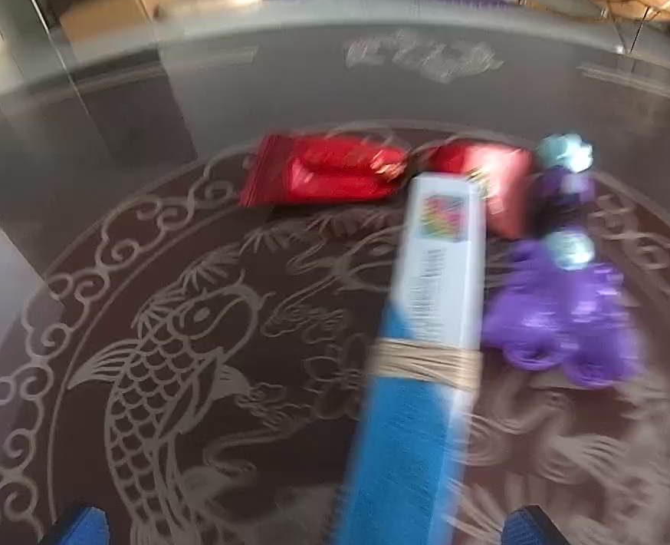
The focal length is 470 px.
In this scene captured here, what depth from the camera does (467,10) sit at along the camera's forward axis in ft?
5.920

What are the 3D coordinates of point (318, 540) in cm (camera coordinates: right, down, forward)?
(-0.4, 6.7, 10.7)

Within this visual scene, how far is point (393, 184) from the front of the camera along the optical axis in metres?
0.192

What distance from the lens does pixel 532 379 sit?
0.430 ft

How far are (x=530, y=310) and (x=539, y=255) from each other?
2.3cm

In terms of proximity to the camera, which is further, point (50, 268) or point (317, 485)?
point (50, 268)

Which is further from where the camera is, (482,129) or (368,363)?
(482,129)

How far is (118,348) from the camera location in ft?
0.517

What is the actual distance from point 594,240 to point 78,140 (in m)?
0.298

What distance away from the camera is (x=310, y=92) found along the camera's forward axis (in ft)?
0.855

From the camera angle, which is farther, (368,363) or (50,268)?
(50,268)

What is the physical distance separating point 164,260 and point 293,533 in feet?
0.391

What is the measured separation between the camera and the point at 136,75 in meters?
0.335

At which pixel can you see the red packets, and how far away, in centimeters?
(333, 172), 18.8 centimeters

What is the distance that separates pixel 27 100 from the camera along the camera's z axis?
37.2 centimetres

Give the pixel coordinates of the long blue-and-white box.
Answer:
(417,398)

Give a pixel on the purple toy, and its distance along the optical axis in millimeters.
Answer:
(563, 306), 122 millimeters

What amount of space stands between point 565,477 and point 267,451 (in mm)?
84

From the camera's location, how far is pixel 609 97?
9.62 inches

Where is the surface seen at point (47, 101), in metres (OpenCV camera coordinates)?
(-0.247, -0.167, 0.351)
